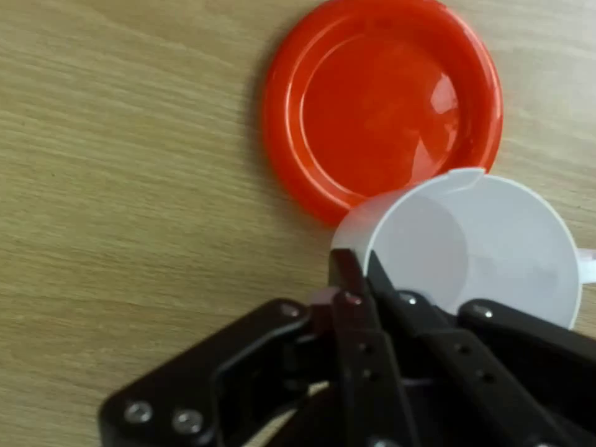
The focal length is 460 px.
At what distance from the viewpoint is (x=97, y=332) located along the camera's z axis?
244 millimetres

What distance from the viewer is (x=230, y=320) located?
254mm

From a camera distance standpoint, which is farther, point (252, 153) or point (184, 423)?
point (252, 153)

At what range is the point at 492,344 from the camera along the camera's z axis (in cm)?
11.7

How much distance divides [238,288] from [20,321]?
118mm

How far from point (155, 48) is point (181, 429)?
211mm

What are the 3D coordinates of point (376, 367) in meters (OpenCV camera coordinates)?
(0.016, 0.029, 0.092)

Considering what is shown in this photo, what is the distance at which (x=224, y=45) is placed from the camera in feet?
0.804

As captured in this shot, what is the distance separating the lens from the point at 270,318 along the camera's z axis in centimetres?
11.5

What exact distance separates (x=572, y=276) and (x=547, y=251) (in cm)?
1.3

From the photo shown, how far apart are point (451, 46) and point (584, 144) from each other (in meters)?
0.103

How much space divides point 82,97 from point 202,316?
13.4 cm

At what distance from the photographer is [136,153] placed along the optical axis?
0.241 metres

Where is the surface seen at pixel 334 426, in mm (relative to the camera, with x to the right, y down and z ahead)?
(7, 38, 85)

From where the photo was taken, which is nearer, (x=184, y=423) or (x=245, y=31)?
(x=184, y=423)

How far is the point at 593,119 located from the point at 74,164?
0.977 feet

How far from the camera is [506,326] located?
0.116 metres

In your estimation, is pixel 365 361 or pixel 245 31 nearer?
pixel 365 361

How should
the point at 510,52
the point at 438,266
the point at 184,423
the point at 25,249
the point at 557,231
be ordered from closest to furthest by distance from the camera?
the point at 184,423 < the point at 557,231 < the point at 438,266 < the point at 25,249 < the point at 510,52

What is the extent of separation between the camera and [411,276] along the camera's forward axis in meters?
0.216

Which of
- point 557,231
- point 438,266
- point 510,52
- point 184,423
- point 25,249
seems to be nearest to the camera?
point 184,423

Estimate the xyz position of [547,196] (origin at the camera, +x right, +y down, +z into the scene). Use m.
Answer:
(0.147, -0.016, 0.278)

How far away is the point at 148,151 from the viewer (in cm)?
24.2
